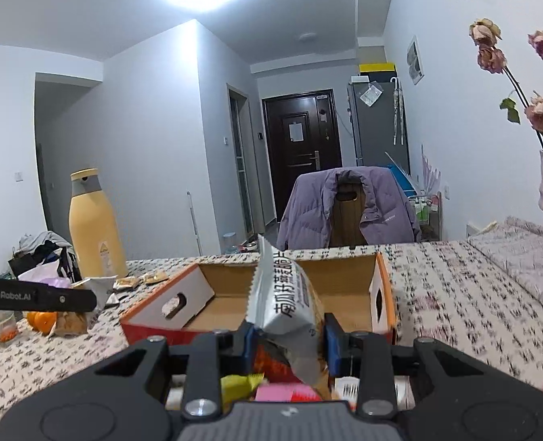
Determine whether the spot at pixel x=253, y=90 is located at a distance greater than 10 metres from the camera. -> no
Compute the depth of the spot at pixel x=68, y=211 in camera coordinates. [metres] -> 3.394 metres
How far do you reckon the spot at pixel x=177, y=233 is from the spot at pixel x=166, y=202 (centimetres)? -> 35.4 centimetres
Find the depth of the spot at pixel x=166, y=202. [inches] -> 119.6 inches
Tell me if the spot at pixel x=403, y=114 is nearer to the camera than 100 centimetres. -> no
